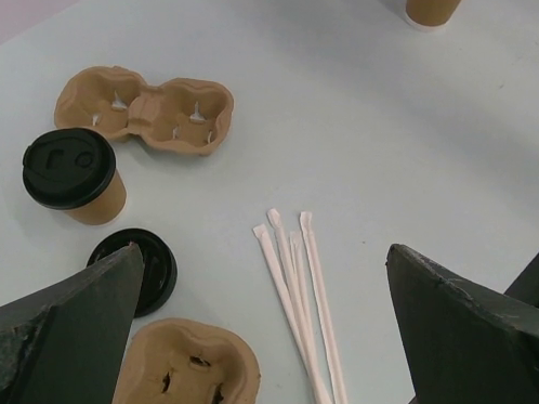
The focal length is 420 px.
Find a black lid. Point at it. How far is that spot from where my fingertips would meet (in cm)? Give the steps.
Where the fingertips would meet: at (262, 256), depth ≈ 14.9 cm
Black lid: at (70, 161), depth ≈ 40.1 cm
Ahead = object depth − fingertip depth = 40.1 − 14.9 = 25.2 cm
Right of the fingertips ≈ -18.6 cm
Down from the fingertips ≈ -6.0 cm
Distance = √(ahead² + right² + down²) = √(25.2² + (-18.6)² + (-6.0)²) = 31.9 cm
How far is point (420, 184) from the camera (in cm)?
50.4
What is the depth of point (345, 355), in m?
0.425
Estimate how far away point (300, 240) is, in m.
0.472
